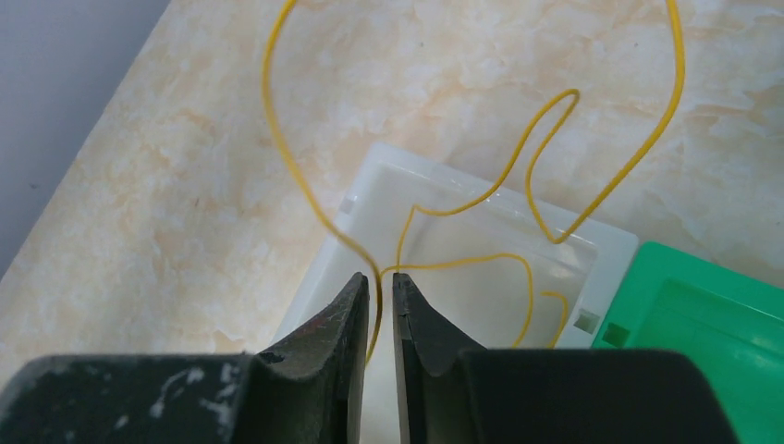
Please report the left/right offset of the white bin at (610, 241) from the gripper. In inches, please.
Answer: 3.2 right
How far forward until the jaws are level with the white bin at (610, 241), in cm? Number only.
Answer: 0.7
